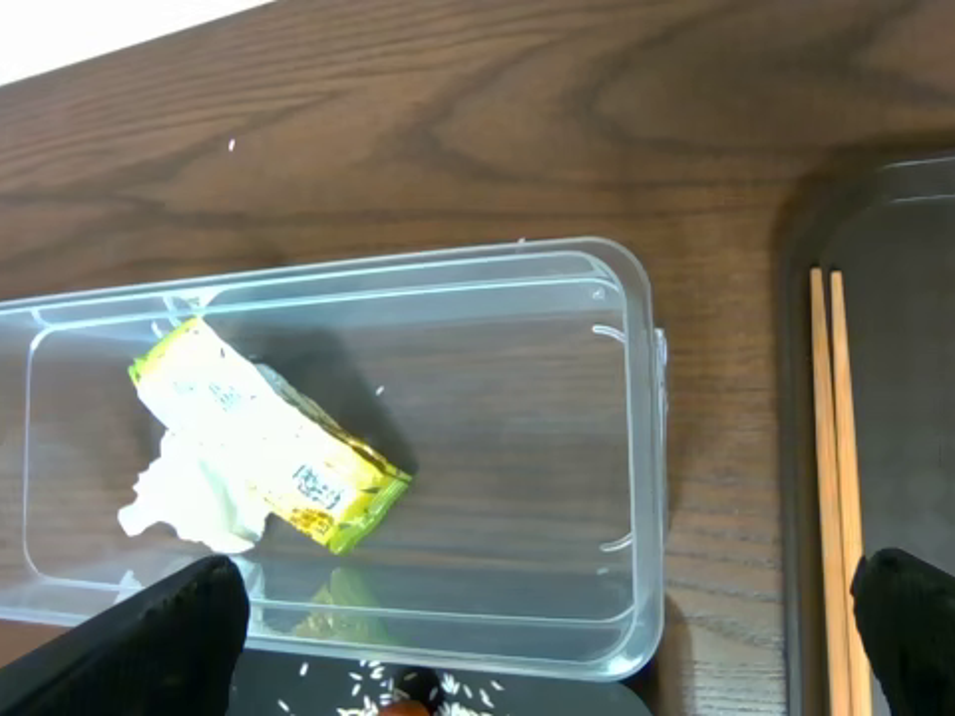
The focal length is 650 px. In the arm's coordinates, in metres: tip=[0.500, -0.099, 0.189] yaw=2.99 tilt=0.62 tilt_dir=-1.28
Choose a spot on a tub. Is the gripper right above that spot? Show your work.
Tub: pixel (510, 400)
Spot straight below the gripper: (643, 507)
Gap right in the picture ~ -0.078 m
Gap up in the picture ~ 0.034 m
Picture right, in the arm's axes = (cos(yaw), sin(yaw)) = (cos(2.99), sin(2.99)) = (-0.989, 0.151)
Picture up, in the arm's axes = (-sin(yaw), cos(yaw)) = (-0.151, -0.989)
Move = gap right * picture right + gap up * picture up = -0.078 * (-0.989, 0.151) + 0.034 * (-0.151, -0.989) = (0.072, -0.045) m
Target = tip + move = (0.500, -0.099) + (0.072, -0.045) = (0.572, -0.144) m
Distance to move = sqrt(0.072**2 + (-0.045)**2) = 0.085 m
Lined up (within 0.02 m)? 0.085 >= 0.02, so no
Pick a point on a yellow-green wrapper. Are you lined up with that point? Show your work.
Yellow-green wrapper: pixel (279, 448)
Spot straight below the gripper: (643, 507)
Gap right in the picture ~ -0.175 m
Gap up in the picture ~ 0.010 m
Picture right, in the arm's axes = (cos(yaw), sin(yaw)) = (cos(2.99), sin(2.99)) = (-0.989, 0.151)
Picture up, in the arm's axes = (-sin(yaw), cos(yaw)) = (-0.151, -0.989)
Move = gap right * picture right + gap up * picture up = -0.175 * (-0.989, 0.151) + 0.010 * (-0.151, -0.989) = (0.172, -0.036) m
Target = tip + move = (0.500, -0.099) + (0.172, -0.036) = (0.672, -0.135) m
Distance to move = sqrt(0.172**2 + (-0.036)**2) = 0.176 m
Lined up (within 0.02 m)? 0.176 >= 0.02, so no
